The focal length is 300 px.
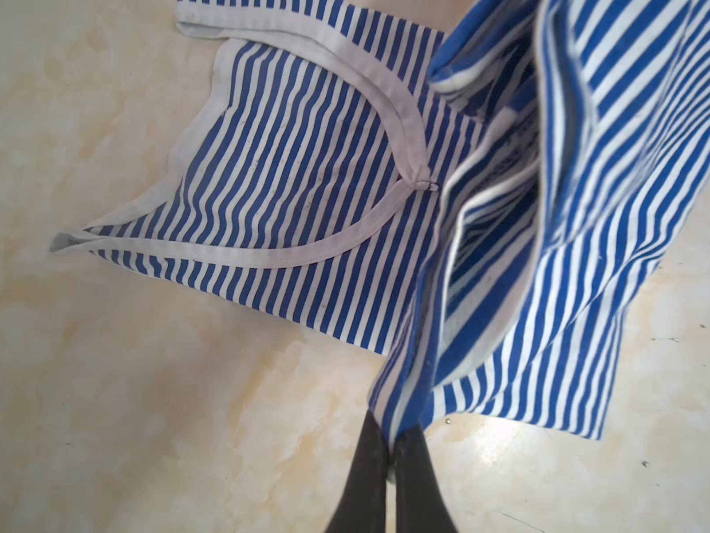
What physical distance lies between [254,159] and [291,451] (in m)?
0.19

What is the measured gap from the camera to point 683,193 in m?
0.16

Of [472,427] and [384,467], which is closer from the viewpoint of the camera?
[384,467]

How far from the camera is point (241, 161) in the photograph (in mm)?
219

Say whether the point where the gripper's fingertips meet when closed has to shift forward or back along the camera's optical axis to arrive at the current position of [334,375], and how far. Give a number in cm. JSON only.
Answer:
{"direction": "forward", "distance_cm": 10.8}

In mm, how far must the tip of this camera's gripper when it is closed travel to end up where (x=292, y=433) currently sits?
133

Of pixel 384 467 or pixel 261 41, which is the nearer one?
pixel 384 467

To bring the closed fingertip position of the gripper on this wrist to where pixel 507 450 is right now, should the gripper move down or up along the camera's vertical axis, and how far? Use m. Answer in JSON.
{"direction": "down", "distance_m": 0.062}

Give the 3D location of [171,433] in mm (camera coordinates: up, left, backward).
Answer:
(-105, 123, -218)

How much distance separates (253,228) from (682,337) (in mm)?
291

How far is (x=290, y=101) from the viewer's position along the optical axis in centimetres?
21.5

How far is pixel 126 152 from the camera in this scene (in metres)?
0.23

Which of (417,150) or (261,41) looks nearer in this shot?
(417,150)

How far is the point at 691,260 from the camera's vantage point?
0.17 metres

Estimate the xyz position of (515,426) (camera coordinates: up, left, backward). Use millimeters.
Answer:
(-96, -104, -185)

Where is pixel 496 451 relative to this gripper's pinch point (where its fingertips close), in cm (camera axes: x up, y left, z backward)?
(-6.2, -8.3, -9.1)

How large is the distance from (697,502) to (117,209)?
425 mm

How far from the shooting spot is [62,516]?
226mm

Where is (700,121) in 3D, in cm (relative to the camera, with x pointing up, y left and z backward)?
(7.4, -18.8, -14.2)

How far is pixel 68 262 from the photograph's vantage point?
0.768ft

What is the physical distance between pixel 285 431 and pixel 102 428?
0.418 feet

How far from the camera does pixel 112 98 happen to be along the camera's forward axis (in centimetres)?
23.5

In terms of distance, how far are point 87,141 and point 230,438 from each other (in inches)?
8.83

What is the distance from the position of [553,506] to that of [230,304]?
0.799ft

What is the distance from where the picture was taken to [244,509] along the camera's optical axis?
208 millimetres
